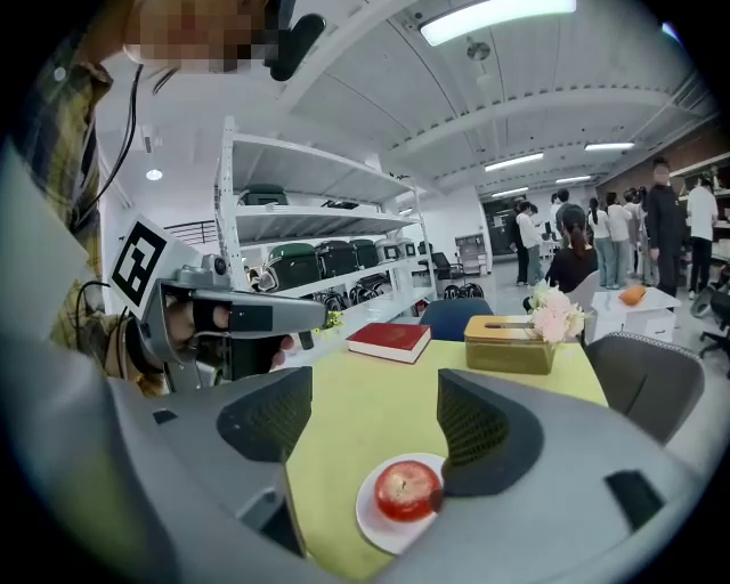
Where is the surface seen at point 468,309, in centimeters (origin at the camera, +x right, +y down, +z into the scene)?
(45.0, 10.2, 71.4)

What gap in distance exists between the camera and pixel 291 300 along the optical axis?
129 mm

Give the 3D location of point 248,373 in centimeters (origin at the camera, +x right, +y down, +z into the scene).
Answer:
(-13.0, 9.3, 15.1)

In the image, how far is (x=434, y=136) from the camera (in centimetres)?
200.3

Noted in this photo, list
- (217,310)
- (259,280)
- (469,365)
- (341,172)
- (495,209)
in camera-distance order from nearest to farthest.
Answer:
1. (217,310)
2. (469,365)
3. (259,280)
4. (341,172)
5. (495,209)

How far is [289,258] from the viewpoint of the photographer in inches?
33.66

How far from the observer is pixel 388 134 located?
6.768 feet

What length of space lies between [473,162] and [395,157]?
7.126ft

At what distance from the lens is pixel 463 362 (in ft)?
1.352

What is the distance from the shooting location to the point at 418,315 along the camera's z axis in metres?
2.506

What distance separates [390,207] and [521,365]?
7.826 ft

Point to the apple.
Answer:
(407, 492)

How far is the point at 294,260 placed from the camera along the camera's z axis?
0.880m

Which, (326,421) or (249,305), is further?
(326,421)

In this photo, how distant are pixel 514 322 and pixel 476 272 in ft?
17.784

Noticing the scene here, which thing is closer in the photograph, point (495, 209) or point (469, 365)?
point (469, 365)

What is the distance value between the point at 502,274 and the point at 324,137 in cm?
515.8

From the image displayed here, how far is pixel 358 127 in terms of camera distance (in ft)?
6.012
